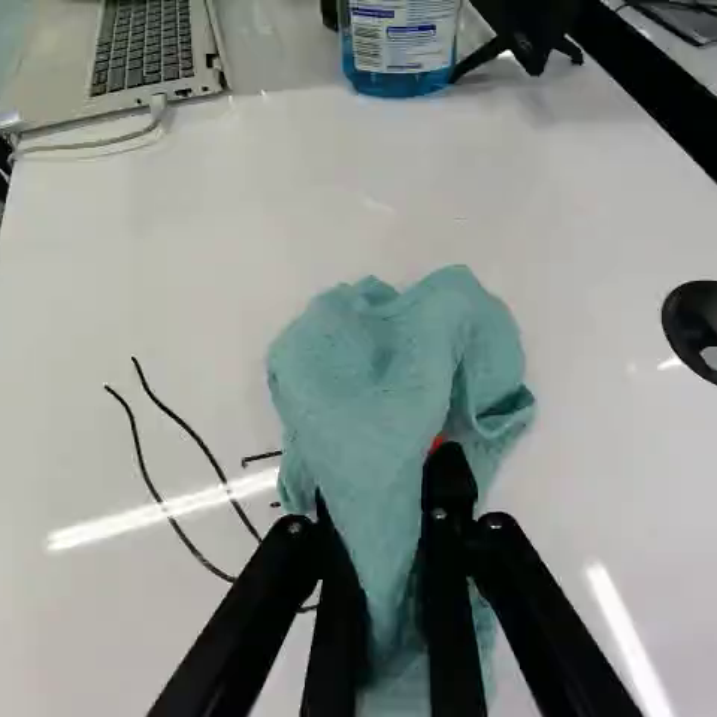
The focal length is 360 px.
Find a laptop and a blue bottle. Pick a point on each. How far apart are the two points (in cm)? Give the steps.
Laptop: at (151, 47), depth ≈ 36.2 cm
Blue bottle: at (401, 53), depth ≈ 31.6 cm
Difference in the image plane ≈ 26.7 cm
Depth difference = 36.2 - 31.6 = 4.6 cm
Straight-line distance = √(difference in the image plane² + depth difference²) = √(26.7² + 4.6²) = 27.1 cm
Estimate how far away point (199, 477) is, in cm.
20.5
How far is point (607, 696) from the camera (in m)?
0.08
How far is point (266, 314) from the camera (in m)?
0.25
